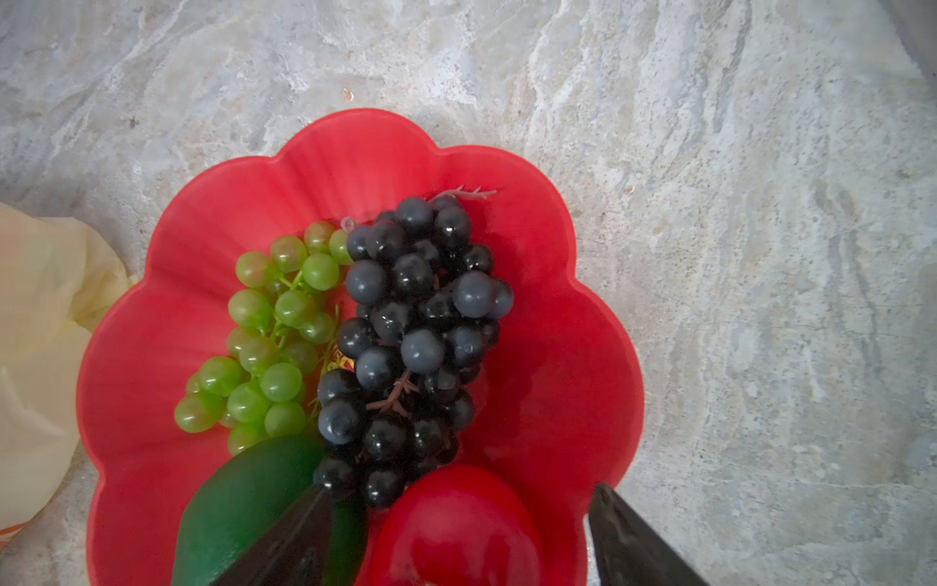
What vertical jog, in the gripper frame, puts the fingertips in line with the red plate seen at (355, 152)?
Up: 8 centimetres.
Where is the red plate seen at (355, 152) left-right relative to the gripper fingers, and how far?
Left: 6 centimetres.
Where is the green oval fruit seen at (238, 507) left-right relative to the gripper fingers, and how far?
Left: 8 centimetres.
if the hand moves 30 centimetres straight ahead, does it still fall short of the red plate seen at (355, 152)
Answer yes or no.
No.
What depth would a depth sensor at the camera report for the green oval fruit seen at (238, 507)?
12 centimetres.
